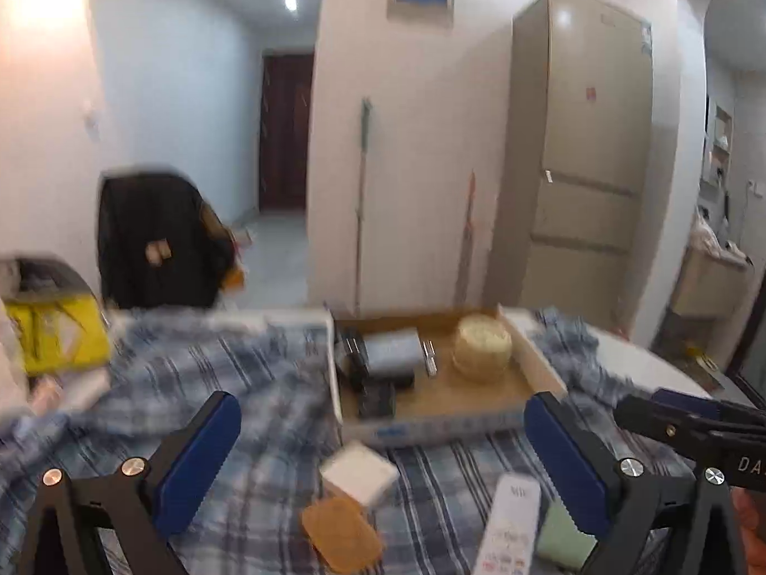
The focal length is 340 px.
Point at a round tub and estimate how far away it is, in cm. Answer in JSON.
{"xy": [482, 348], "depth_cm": 37.6}
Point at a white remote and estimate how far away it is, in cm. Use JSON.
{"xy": [502, 543], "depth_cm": 19.2}
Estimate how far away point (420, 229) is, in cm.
168.9
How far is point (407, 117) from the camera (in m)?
1.466
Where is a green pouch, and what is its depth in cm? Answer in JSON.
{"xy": [560, 537], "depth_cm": 19.5}
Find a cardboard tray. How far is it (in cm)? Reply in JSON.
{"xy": [438, 420], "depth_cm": 29.2}
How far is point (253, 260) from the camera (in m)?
2.790
